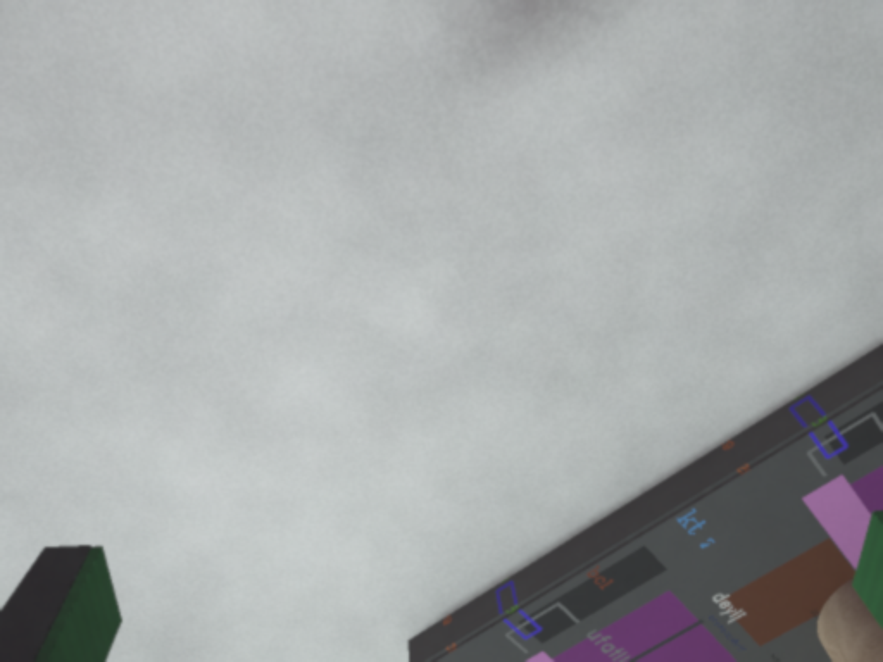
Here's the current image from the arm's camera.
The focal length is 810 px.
Prompt: how much further forward from the fingertips to the book at (x=702, y=550)
Response: 2 inches along the approach axis.

Prompt: How far forward until the jaws are level with the spot at pixel (x=126, y=235)?
Response: 2 inches from the fingertips.

Prompt: Which side of the fingers is the book at (x=702, y=550) on, and how far over?
Response: 2 inches to the right, approximately.

Prompt: Along the approach direction, how far must the gripper still advance to reach the spot at pixel (x=561, y=385)?
Response: Approximately 2 inches.

